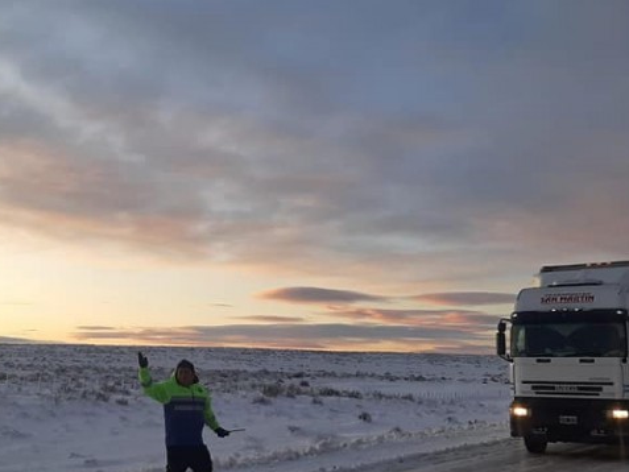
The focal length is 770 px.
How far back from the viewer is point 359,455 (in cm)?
1621

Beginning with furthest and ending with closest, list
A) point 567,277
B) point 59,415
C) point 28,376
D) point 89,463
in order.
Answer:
point 28,376
point 59,415
point 567,277
point 89,463

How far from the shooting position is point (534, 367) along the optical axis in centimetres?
1643

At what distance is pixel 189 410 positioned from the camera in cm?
917

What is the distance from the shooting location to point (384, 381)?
53948 mm

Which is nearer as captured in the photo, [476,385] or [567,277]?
[567,277]

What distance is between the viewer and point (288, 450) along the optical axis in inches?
651

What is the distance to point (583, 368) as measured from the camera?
15978 millimetres

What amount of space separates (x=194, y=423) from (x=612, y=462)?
1035 centimetres

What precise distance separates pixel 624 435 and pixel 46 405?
15.2m

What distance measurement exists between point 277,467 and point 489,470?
390 centimetres

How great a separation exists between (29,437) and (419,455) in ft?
30.7

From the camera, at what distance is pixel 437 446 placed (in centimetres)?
1813

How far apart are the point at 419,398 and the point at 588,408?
66.1ft

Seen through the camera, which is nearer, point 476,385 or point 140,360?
point 140,360

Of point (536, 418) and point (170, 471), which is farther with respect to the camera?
point (536, 418)

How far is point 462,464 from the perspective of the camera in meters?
14.9

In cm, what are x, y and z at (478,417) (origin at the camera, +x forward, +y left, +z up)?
(2959, -621, -691)

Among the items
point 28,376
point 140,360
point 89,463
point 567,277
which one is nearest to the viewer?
point 140,360

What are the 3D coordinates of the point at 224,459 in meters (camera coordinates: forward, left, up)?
(15.03, 1.77, -4.40)

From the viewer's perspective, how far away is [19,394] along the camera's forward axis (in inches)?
930

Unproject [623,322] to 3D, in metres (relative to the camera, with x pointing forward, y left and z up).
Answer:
(16.05, -6.29, -1.77)

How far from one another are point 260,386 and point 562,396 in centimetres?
2137
